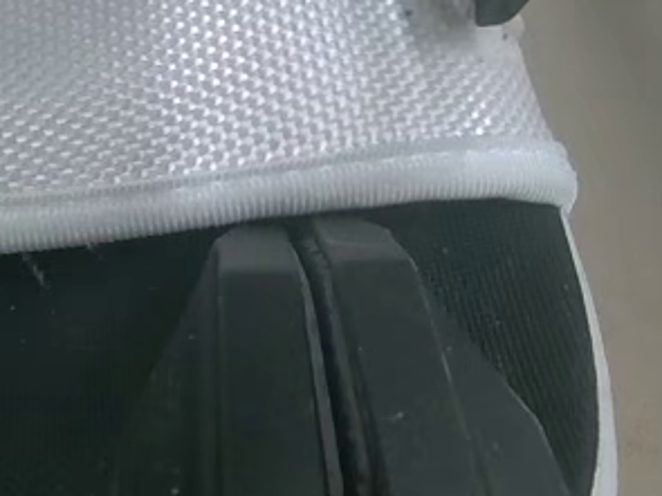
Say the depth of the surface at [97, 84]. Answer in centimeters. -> 9.6
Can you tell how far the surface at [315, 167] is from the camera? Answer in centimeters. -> 9.5
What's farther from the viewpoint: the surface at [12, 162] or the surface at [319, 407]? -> surface at [12, 162]
